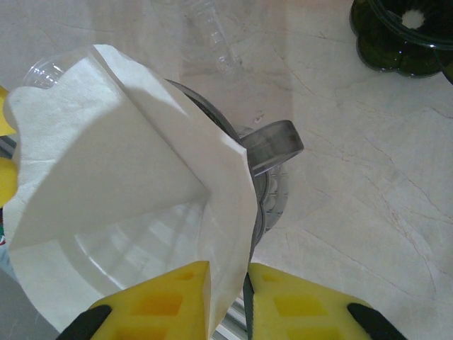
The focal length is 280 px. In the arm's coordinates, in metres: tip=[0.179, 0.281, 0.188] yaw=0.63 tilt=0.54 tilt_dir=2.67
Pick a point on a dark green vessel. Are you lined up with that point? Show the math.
Dark green vessel: pixel (403, 36)
Going straight down, the gripper lands at: (227, 275)
Gap right in the image ≈ 0.083 m
Gap up in the image ≈ 0.114 m
Image right, in the arm's axes = (cos(yaw), sin(yaw)) = (cos(0.63), sin(0.63)) = (0.808, 0.589)
Image up, in the arm's axes = (-sin(yaw), cos(yaw)) = (-0.589, 0.808)
Move = gap right × image right + gap up × image up = 0.083 × (0.808, 0.589) + 0.114 × (-0.589, 0.808) = (0.000, 0.141) m
Target = tip + move = (0.179, 0.281) + (0.000, 0.141) = (0.179, 0.422) m
Distance to move = √(0.000² + 0.141²) = 0.141 m
Lined up (within 0.02 m)? 0.141 ≥ 0.02, so no
